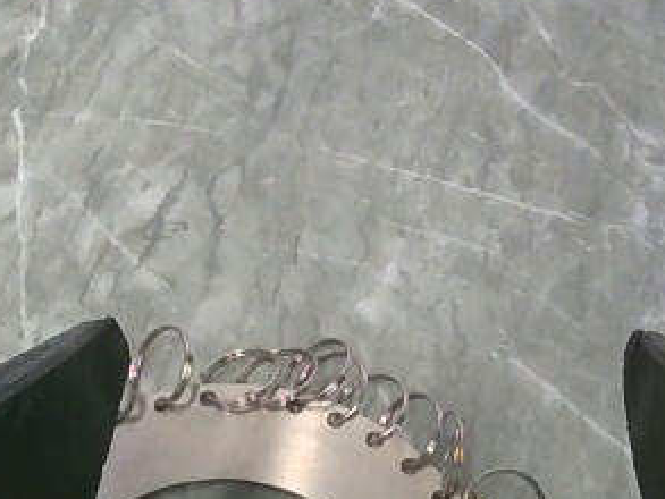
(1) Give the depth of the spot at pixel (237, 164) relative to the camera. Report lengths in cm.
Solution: About 29.4 cm.
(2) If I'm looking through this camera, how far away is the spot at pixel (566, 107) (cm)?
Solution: About 32.2 cm.
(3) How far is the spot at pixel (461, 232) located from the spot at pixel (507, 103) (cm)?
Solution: About 6.5 cm.
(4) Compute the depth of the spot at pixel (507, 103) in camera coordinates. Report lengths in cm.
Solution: About 32.1 cm.
